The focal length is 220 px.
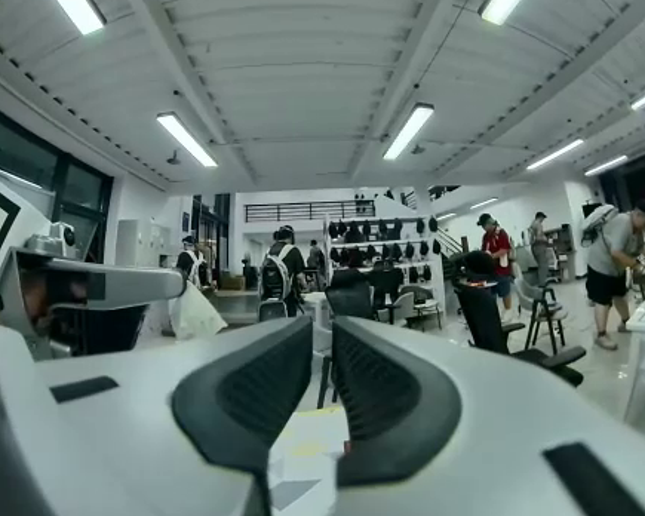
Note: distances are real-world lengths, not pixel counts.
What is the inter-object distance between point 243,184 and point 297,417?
4161 mm

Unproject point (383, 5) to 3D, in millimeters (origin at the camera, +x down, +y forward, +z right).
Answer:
(-1727, 914, 437)

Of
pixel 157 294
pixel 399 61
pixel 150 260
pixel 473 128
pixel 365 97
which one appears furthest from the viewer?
pixel 150 260

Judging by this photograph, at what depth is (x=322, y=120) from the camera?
242.5 centimetres

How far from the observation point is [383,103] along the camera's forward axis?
199.9 cm

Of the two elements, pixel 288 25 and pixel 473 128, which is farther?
pixel 473 128

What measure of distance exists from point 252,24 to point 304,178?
3086 millimetres

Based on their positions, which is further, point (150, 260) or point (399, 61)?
point (150, 260)

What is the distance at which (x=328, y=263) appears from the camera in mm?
3658

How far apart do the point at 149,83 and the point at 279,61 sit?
1.345 m

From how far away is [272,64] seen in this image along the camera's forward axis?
4.838ft

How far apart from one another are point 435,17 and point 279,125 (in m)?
2.109

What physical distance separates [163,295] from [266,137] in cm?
315.1

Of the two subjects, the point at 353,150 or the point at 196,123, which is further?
the point at 353,150

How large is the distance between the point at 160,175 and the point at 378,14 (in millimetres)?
4506

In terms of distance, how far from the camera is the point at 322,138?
2.809 metres

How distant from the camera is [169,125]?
65.45 inches

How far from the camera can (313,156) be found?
11.234 ft

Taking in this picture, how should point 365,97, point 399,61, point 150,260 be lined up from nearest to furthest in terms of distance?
point 399,61 < point 365,97 < point 150,260

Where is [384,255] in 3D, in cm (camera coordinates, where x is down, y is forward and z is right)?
(-2.1, 369.8, 103.9)

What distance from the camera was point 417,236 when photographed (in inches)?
150.27

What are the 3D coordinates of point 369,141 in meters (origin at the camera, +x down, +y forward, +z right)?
(-1.533, 2.668, 0.643)

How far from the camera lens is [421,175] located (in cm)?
400.0
